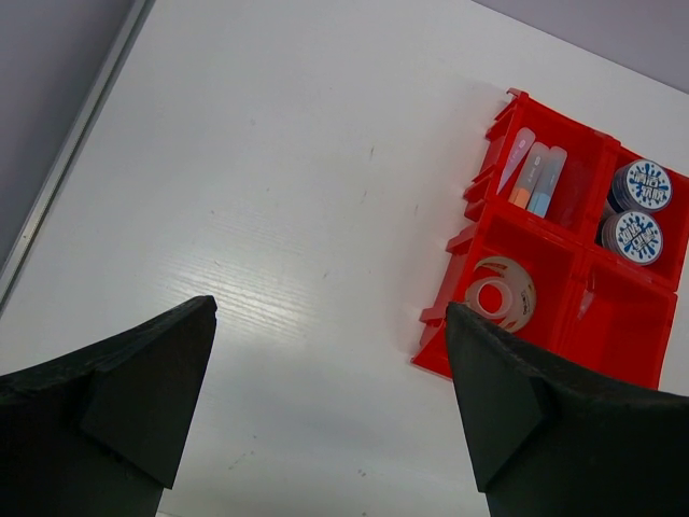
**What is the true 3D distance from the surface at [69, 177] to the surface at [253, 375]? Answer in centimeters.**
28.4

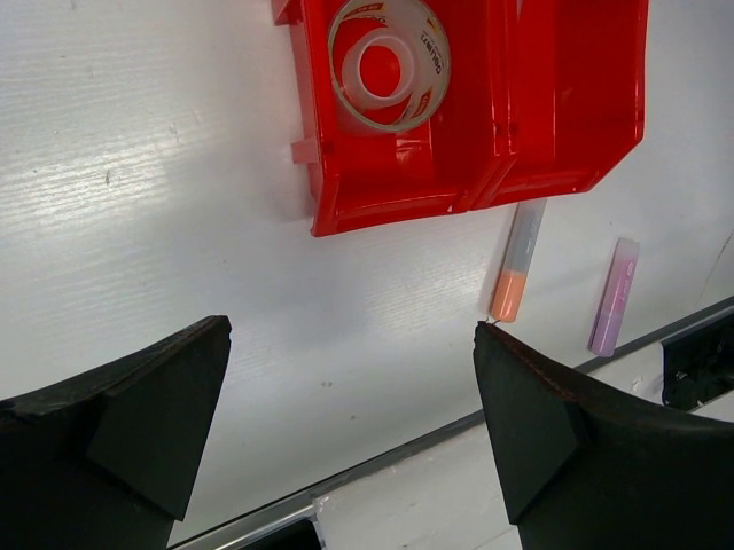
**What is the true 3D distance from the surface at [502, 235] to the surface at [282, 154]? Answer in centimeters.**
20.0

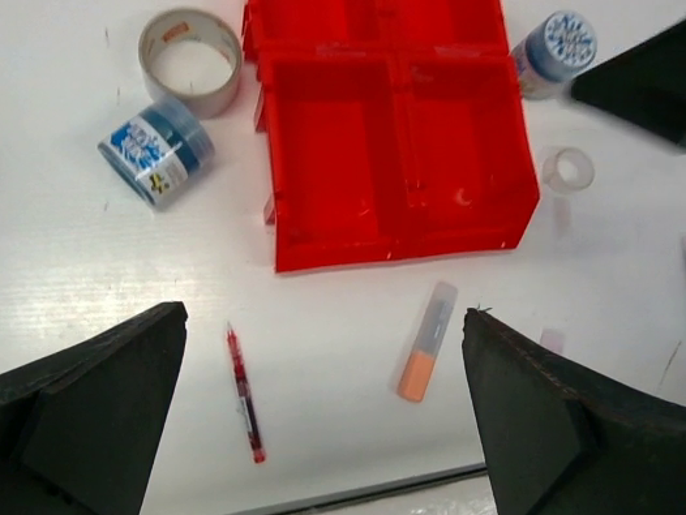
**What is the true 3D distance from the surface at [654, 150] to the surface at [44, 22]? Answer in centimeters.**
66.3

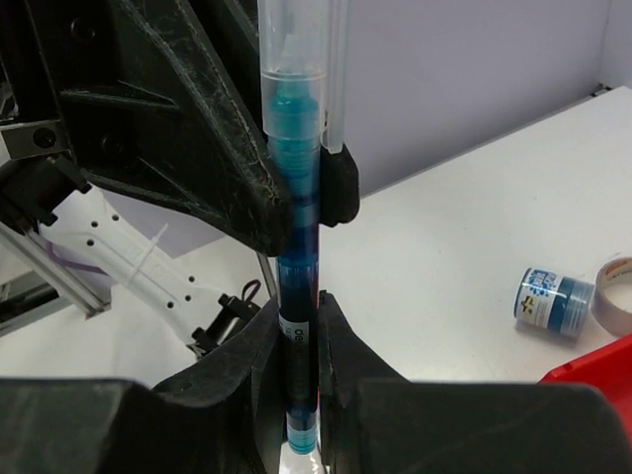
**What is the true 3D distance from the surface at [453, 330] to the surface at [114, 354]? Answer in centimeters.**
51.3

